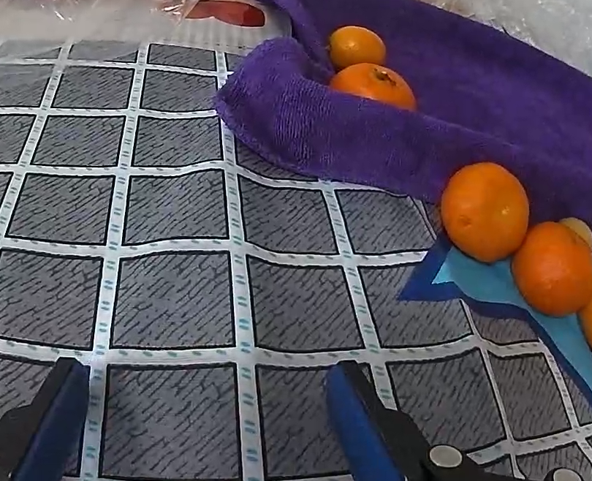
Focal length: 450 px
Input: Which lies at the greater depth: point (78, 309) or point (453, 184)?
(a) point (453, 184) (b) point (78, 309)
Output: a
Input: How far are point (453, 184) and point (520, 72) from each other?
(a) 243 mm (b) 137 mm
Output: a
Input: How far away from the viewer does point (413, 178) sit?
(a) 45 mm (b) 187 mm (c) 92 mm (d) 378 mm
Output: b
Input: Next: point (421, 180) or point (452, 117), which is closer to the camera?
(a) point (452, 117) (b) point (421, 180)
Output: b
Input: What's the camera's distance to point (520, 72)?
(a) 52 mm (b) 180 mm (c) 337 mm (d) 96 mm
Output: c
Input: Where along the depth axis is point (148, 28), counting from the camera?
(a) 225 mm (b) 116 mm
Output: a
